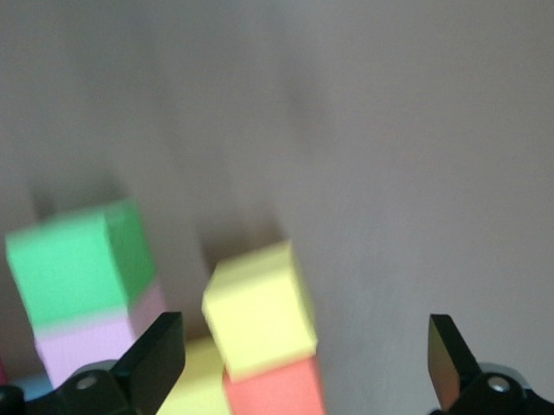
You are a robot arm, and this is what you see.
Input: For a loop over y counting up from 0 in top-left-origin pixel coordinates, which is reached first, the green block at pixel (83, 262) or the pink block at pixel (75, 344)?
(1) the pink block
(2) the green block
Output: (2) the green block
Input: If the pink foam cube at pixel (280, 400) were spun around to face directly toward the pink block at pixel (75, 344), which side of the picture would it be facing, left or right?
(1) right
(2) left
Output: (2) left
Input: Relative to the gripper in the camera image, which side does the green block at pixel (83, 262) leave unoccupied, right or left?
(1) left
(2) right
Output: (2) right
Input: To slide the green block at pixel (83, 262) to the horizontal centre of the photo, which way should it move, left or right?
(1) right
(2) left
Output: (1) right
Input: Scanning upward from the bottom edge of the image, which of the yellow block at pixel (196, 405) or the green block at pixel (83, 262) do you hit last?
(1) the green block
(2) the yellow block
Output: (1) the green block
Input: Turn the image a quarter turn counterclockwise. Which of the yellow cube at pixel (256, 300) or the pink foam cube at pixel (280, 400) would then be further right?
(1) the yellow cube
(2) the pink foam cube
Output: (2) the pink foam cube
